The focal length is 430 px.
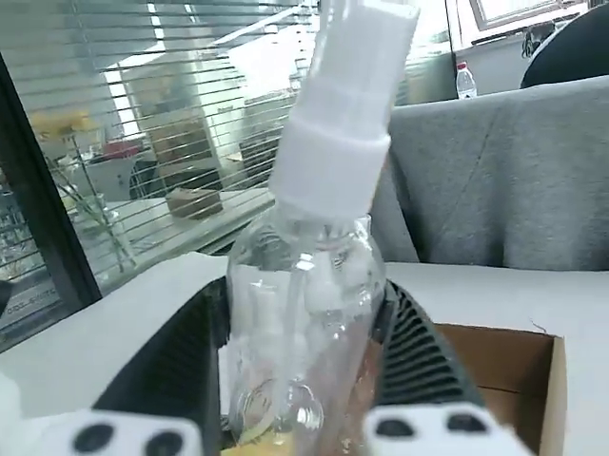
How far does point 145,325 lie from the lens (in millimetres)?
553

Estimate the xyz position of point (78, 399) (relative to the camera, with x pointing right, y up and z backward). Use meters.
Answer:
(-0.222, -0.179, -0.437)

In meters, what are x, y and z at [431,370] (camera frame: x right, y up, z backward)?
(0.028, -0.031, -0.091)

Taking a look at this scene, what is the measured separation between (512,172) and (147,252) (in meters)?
0.69

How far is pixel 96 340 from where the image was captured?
555mm

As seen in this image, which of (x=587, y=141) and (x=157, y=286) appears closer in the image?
(x=587, y=141)

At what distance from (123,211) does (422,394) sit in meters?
0.85

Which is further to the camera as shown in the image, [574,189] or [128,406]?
[574,189]

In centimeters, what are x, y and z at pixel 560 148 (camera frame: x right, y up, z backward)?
(24.6, 6.9, -40.8)

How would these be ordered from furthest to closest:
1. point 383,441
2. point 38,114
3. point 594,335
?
point 38,114 > point 594,335 > point 383,441

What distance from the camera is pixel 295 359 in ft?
0.39

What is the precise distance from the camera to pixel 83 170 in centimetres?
80.5

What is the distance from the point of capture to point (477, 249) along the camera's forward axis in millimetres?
505

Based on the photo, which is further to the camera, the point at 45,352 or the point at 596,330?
the point at 45,352

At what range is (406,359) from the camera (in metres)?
0.10

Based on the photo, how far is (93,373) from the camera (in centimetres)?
47.9

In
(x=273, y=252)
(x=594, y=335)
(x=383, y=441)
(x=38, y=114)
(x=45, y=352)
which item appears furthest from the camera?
(x=38, y=114)

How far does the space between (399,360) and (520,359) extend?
9.57 inches

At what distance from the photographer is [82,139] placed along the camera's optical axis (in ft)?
2.64

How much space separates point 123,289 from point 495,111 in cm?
59.1

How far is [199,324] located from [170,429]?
0.118 feet

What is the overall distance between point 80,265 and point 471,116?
660mm

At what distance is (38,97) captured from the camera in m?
0.76
